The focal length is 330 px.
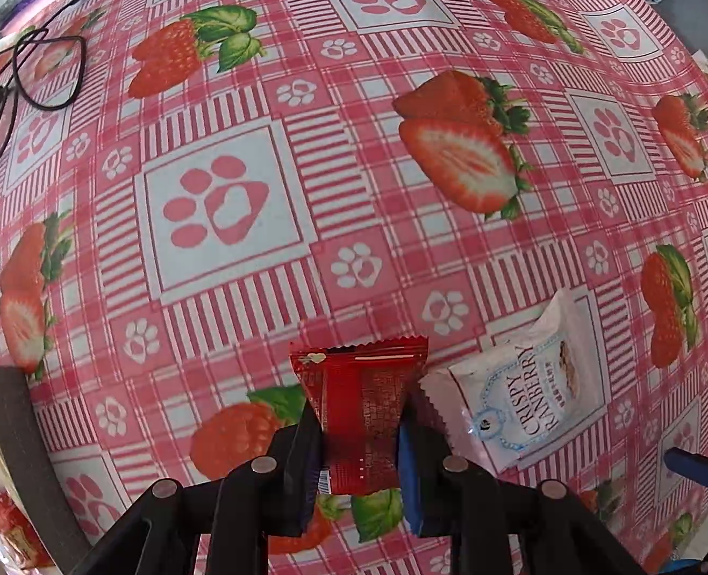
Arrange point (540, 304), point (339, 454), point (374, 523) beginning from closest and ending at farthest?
point (339, 454), point (374, 523), point (540, 304)

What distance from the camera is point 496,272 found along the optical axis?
156mm

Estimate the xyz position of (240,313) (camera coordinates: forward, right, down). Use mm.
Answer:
(143, -51, 11)

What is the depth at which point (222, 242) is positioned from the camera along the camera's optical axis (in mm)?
146

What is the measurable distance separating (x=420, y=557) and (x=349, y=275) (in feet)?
0.513

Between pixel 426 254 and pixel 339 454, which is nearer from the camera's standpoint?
pixel 339 454

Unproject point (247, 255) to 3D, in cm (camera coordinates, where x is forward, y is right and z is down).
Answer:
(14.7, -4.9, -1.5)

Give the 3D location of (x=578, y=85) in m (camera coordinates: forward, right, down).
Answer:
(0.188, 0.181, -0.173)

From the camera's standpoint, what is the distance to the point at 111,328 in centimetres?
13.6

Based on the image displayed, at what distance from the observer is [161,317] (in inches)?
5.49

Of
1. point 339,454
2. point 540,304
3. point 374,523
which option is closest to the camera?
point 339,454

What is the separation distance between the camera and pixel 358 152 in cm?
15.8

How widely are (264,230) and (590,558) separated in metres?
0.165

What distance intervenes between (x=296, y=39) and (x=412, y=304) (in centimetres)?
18.1

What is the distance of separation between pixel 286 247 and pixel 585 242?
0.172 m

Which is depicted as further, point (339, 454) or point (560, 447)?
point (560, 447)

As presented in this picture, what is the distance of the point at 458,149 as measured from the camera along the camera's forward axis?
6.46 inches

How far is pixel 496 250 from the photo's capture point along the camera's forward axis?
0.158m

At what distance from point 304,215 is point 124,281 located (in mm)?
98

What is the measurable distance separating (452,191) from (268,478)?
15.0 centimetres

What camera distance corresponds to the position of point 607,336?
0.526ft

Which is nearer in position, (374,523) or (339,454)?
(339,454)

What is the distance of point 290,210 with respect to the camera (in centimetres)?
15.1
